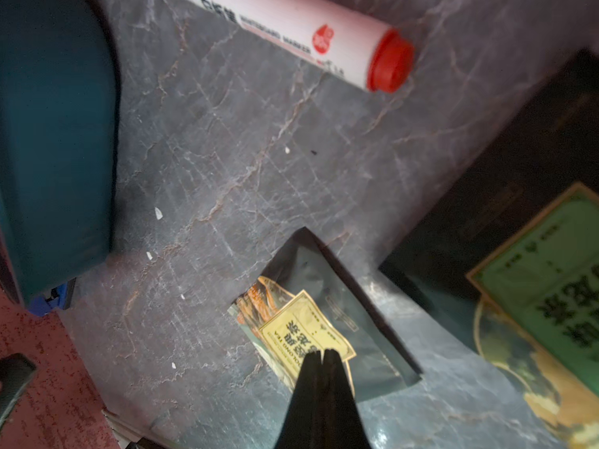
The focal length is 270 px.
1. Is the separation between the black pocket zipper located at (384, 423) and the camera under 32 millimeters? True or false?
I don't see a black pocket zipper.
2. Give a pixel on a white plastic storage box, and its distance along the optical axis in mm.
No white plastic storage box in view, so I can't say.
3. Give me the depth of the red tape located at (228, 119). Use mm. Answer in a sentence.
I don't see any red tape in this image.
